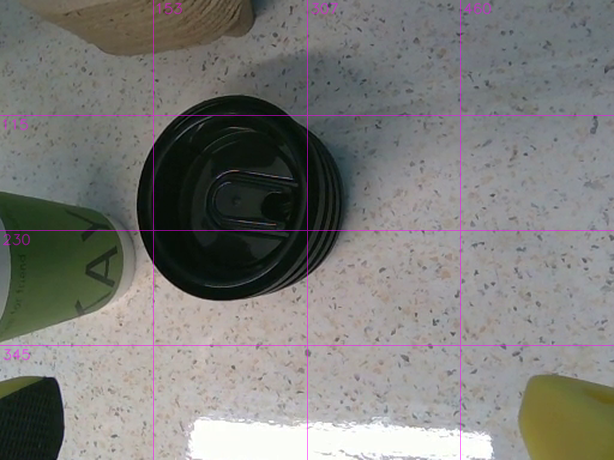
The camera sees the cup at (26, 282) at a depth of 207 mm.
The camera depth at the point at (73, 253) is 238 mm.
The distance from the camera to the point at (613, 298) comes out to 200 mm.
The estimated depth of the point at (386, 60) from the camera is 236 mm.
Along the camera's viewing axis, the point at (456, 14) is 224 mm out.
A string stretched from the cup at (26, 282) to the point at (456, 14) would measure 236 mm.
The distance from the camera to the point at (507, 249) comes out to 215 mm.
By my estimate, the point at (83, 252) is 245 mm from the camera.
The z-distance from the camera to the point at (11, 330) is 211 mm.
